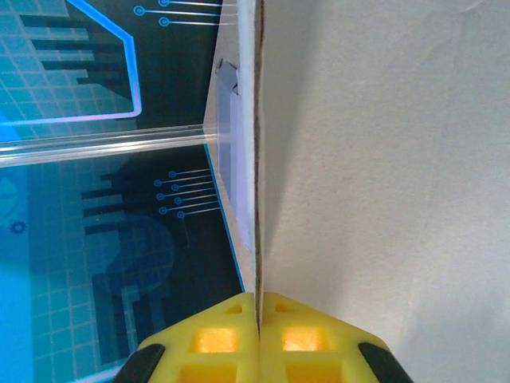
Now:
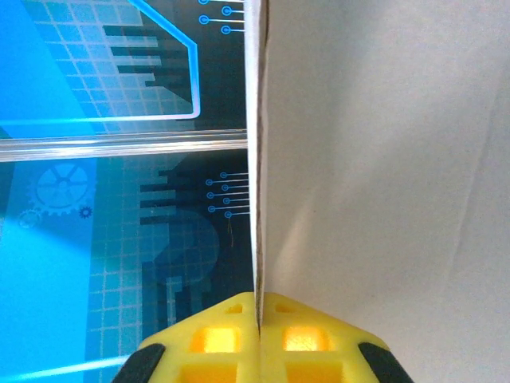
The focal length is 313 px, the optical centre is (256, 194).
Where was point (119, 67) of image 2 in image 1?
[44, 63]
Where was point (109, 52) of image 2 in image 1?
[30, 45]
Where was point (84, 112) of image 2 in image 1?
[5, 114]
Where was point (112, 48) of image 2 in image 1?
[34, 41]
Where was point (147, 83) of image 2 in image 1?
[79, 80]
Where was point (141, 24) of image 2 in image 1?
[66, 14]
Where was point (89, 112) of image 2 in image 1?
[11, 115]
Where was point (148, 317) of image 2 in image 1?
[105, 333]
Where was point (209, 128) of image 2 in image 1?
[153, 127]
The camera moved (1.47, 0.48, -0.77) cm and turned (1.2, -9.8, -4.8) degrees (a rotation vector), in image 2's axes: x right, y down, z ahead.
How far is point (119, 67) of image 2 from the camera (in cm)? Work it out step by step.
In image 1: (44, 63)
Lens distortion: small
With the camera's turn undone = (44, 63) rotated by (-1.2, 9.8, 4.8) degrees = (126, 68)
Parallax in x = 126 − 119 = 7 px, too small to triangulate
Estimated depth ≈ 60.8 cm
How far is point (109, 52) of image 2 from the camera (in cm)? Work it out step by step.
In image 1: (30, 45)
Lens distortion: small
With the camera's turn undone = (30, 45) rotated by (-1.2, 9.8, 4.8) degrees = (116, 52)
Parallax in x = 116 − 109 = 7 px, too small to triangulate
Estimated depth ≈ 57.4 cm
